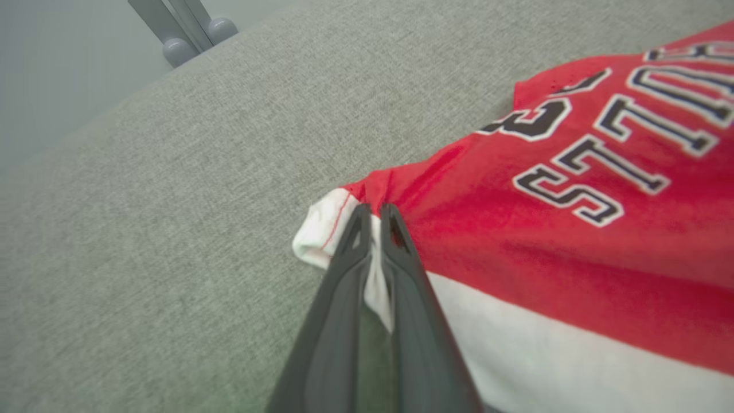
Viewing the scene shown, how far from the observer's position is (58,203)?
0.123 meters

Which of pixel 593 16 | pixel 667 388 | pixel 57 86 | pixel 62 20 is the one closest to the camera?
pixel 667 388

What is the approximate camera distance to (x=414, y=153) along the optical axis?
105mm

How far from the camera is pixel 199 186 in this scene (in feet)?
0.372

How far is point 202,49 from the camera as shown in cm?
42.1

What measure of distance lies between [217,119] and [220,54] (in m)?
0.057

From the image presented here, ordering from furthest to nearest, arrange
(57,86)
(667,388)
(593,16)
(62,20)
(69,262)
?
(57,86) → (62,20) → (593,16) → (69,262) → (667,388)

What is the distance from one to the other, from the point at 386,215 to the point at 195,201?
0.254ft

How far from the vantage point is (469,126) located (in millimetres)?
108

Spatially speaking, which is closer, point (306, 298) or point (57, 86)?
point (306, 298)

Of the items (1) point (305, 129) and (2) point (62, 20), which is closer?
(1) point (305, 129)

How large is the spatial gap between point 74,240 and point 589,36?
0.241 meters

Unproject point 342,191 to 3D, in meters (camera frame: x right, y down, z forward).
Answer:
(-0.009, -0.002, 0.100)

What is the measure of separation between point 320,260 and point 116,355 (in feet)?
0.243

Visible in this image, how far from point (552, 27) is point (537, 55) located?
0.076 ft

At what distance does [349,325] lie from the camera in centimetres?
6.1

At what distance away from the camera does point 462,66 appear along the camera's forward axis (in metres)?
0.123

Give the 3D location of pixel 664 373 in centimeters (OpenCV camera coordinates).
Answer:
(7.6, 4.5, 6.6)

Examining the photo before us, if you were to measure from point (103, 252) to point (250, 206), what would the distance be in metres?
0.062

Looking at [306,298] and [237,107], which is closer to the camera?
[306,298]

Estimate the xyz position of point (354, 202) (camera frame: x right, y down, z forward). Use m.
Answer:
(-0.004, 0.002, 0.099)

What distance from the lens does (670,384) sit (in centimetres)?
6.5

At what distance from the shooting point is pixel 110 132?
0.143 metres
